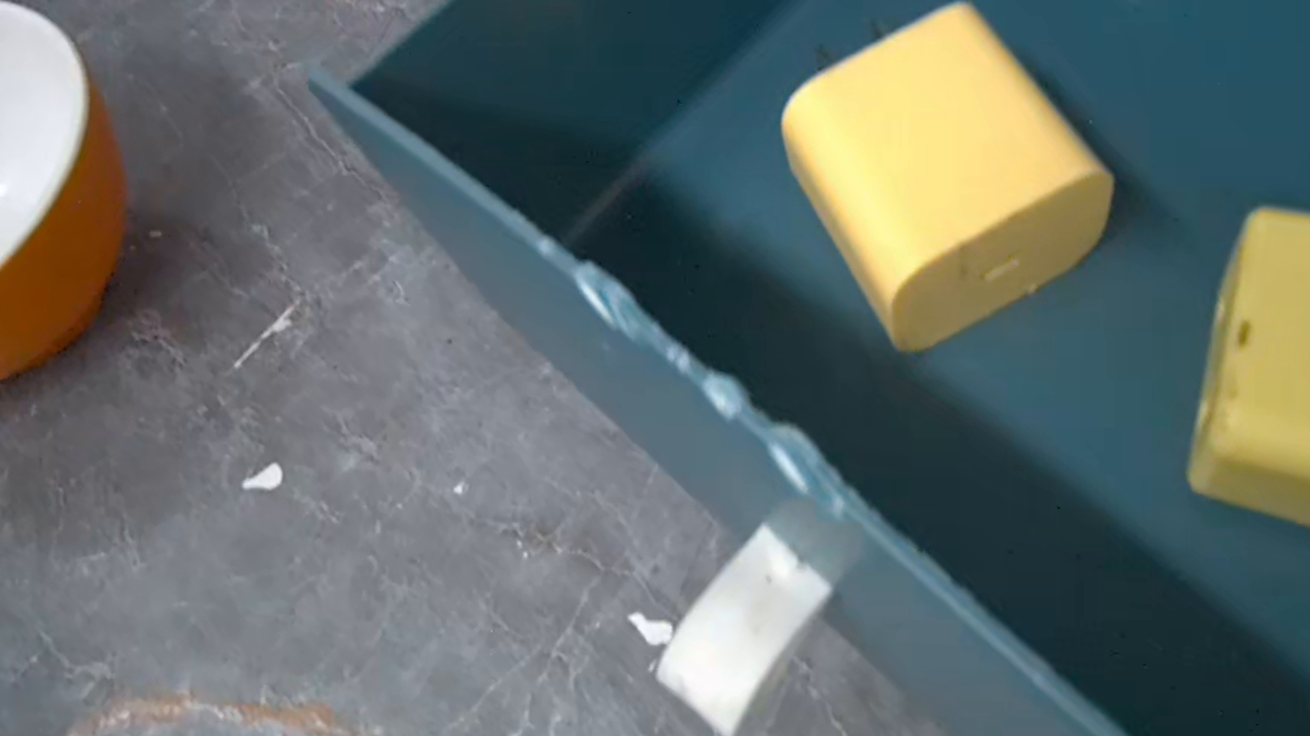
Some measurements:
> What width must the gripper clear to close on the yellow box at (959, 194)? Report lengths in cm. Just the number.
4.1
